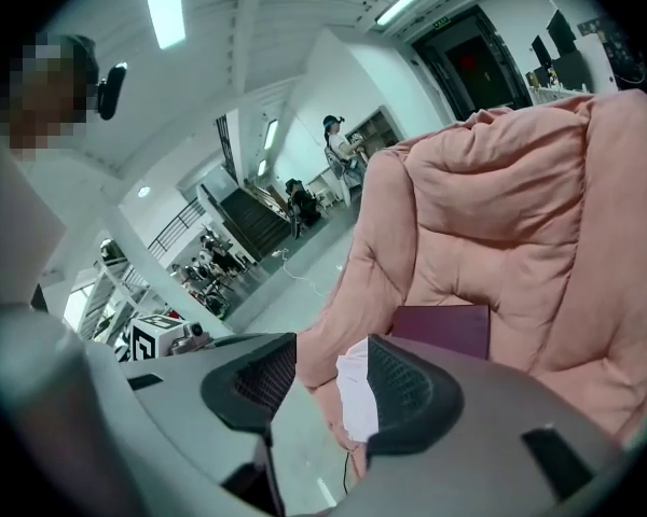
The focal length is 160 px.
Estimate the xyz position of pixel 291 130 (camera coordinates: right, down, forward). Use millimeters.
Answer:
(-831, -3215, 3415)

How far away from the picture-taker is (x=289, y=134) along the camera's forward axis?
355.5 cm

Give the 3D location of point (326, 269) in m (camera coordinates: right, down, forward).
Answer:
(0.038, 0.163, 2.310)

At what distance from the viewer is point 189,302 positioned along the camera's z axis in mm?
1896

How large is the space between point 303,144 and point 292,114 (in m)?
0.770

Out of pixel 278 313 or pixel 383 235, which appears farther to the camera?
pixel 278 313

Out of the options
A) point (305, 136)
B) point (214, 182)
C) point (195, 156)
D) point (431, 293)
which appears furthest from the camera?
point (214, 182)

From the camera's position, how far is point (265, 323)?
2.176 meters

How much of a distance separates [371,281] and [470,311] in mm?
267

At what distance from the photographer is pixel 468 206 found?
24.2 centimetres

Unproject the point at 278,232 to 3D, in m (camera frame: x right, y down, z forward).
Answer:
(-1.303, -0.763, 4.592)

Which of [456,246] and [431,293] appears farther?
[431,293]

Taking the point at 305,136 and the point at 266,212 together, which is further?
the point at 266,212

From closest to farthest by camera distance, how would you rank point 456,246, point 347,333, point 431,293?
point 456,246
point 431,293
point 347,333

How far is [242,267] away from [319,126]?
4.470m

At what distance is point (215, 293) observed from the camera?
3149mm

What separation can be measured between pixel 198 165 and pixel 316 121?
20.987 ft

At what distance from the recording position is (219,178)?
21.335 ft

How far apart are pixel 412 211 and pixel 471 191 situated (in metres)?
0.176

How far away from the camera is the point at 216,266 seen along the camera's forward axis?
4560mm

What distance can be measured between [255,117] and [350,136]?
7.214 feet

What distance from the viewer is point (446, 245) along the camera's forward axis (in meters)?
0.331

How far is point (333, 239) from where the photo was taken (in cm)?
279.6
